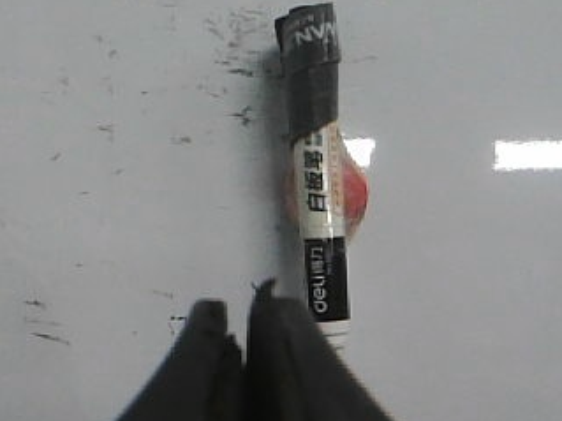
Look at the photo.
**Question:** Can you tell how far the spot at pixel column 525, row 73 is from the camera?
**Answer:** around 0.318 m

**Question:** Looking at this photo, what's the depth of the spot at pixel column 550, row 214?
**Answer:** around 0.318 m

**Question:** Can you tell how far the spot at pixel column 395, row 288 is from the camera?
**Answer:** around 0.317 m

